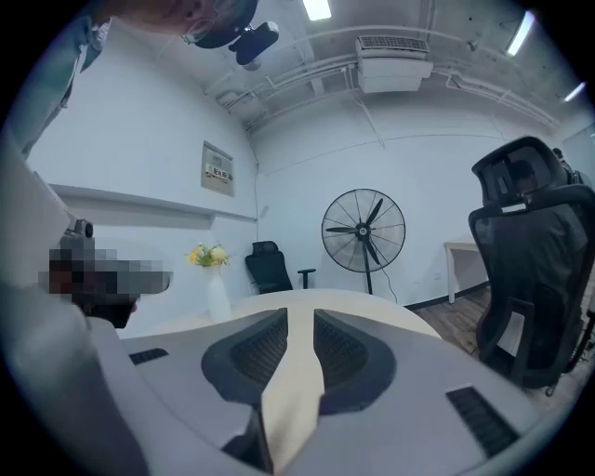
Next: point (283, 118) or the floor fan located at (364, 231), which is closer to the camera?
floor fan located at (364, 231)
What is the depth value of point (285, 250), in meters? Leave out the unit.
1.928
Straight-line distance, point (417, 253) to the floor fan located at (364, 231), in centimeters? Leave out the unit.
87.3
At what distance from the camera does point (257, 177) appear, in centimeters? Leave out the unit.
200.2
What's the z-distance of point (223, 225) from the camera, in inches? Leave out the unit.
54.7
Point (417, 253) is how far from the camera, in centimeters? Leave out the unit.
141.5
